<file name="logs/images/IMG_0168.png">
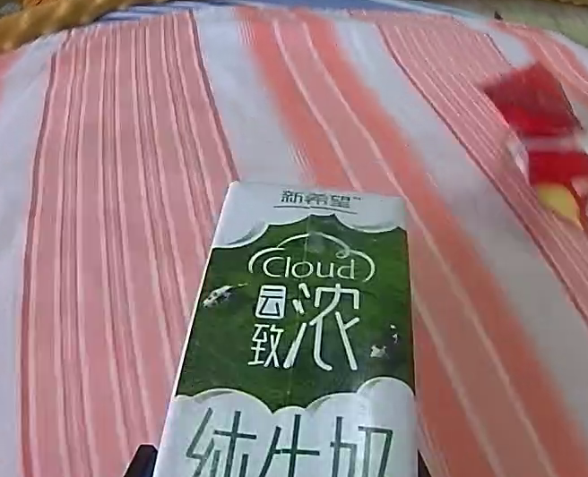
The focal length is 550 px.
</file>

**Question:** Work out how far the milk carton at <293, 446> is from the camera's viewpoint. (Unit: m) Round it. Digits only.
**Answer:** 0.09

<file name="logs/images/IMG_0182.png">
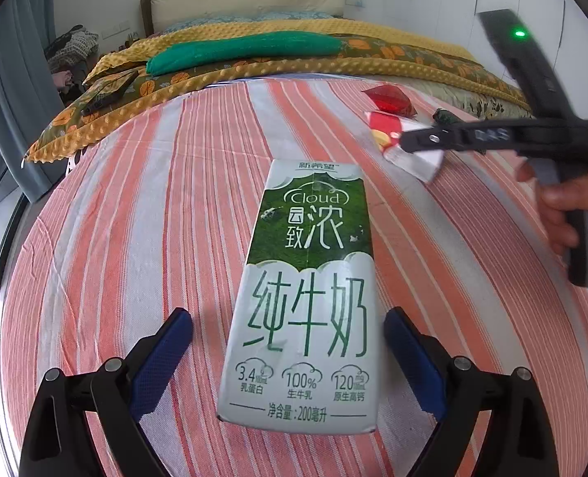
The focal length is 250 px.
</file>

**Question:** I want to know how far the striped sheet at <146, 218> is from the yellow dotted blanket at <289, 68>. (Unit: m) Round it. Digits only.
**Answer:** 0.36

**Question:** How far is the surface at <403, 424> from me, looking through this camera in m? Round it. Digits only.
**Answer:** 0.08

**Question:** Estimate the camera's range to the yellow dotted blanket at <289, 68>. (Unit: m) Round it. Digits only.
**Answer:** 0.36

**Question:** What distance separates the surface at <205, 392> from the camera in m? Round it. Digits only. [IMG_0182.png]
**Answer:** 0.09

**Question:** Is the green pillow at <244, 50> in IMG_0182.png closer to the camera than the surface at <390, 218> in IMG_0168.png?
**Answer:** Nope

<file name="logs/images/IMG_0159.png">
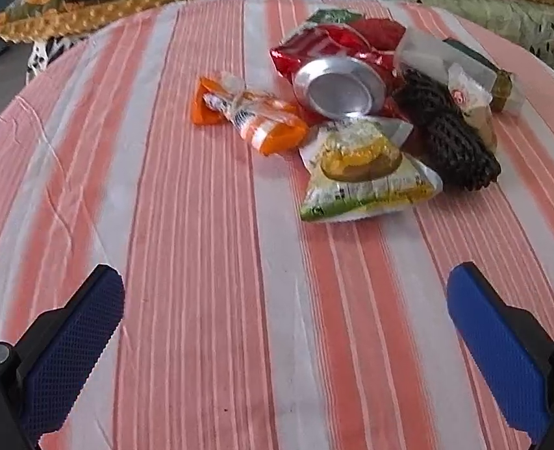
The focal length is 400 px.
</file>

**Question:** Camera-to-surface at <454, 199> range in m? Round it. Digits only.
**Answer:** 0.28

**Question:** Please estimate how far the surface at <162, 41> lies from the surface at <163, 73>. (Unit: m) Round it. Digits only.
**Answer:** 0.07

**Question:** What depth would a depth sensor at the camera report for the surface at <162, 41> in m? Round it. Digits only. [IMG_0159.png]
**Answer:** 0.40

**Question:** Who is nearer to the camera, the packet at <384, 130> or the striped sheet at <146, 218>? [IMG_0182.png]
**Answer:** striped sheet

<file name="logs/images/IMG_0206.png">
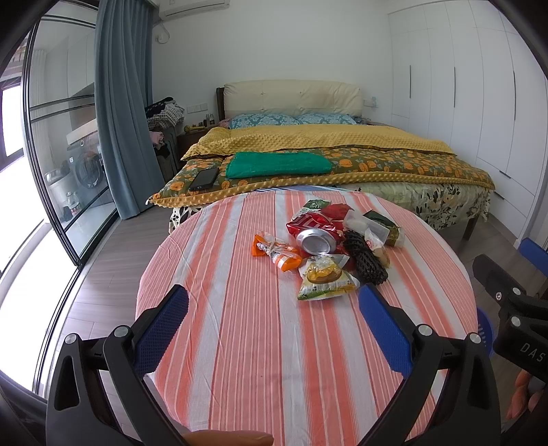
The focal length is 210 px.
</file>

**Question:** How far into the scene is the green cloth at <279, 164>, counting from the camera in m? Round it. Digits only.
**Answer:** 0.63

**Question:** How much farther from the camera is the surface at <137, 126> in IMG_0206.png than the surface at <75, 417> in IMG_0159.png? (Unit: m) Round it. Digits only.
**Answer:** 1.13

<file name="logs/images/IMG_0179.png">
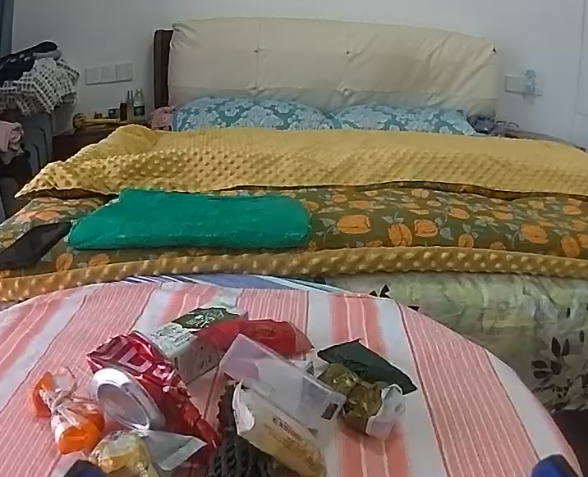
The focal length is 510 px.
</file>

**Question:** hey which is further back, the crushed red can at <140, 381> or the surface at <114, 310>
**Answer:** surface at <114, 310>

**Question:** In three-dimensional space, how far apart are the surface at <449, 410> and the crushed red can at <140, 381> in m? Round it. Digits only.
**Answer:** 0.26

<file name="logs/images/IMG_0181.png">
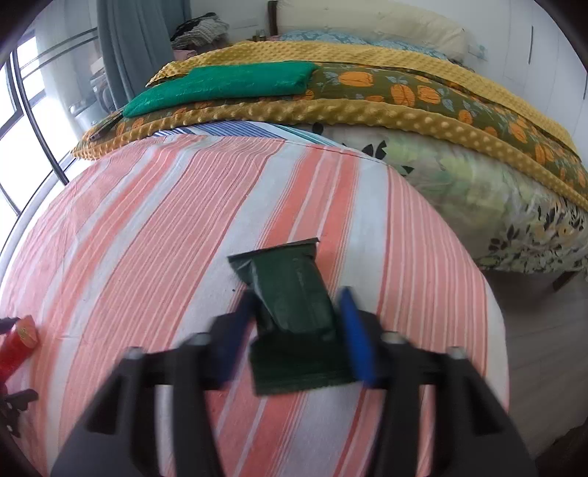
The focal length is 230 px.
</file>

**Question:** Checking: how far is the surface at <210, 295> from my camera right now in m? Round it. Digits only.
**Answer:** 0.13

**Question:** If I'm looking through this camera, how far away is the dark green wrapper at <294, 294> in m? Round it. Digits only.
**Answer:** 0.11

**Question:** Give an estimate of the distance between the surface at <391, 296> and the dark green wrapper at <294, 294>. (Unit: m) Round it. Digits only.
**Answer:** 0.06

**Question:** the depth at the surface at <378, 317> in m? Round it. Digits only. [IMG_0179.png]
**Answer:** 0.57

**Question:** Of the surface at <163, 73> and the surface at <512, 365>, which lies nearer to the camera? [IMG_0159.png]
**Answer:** surface at <512, 365>

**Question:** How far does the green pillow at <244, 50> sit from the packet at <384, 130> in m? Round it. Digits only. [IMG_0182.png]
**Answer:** 0.29

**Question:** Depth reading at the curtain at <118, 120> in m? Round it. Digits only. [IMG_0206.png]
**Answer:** 1.12

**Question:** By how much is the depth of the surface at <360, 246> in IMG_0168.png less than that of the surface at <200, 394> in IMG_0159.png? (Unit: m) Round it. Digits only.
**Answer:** 0.07

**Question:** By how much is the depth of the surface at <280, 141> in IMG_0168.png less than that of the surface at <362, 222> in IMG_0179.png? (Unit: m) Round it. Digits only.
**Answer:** 0.50

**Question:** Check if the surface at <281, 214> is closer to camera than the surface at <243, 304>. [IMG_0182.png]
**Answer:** Nope

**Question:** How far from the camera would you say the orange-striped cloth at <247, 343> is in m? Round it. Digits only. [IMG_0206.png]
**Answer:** 0.25

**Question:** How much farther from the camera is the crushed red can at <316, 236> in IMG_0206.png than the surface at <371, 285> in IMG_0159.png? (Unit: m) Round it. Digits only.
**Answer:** 0.09

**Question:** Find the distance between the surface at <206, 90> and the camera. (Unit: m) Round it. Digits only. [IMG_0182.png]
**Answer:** 0.30

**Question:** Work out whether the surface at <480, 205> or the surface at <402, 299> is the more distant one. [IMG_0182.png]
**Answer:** surface at <480, 205>

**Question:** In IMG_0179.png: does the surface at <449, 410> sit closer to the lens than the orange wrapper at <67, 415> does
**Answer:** Nope

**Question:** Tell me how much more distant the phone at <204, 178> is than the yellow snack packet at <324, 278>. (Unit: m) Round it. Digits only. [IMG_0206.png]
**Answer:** 0.35

